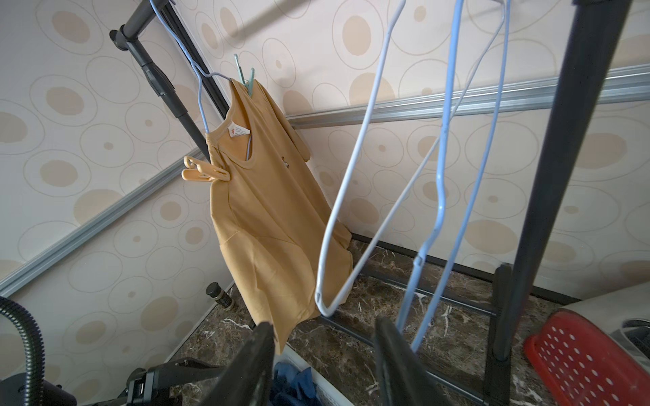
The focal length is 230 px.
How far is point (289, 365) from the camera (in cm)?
49.2
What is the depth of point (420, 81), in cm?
39.9
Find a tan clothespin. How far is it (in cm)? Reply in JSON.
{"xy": [201, 171], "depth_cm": 26.5}
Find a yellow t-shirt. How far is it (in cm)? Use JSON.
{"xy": [262, 206], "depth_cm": 34.6}
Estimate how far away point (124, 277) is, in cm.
65.5
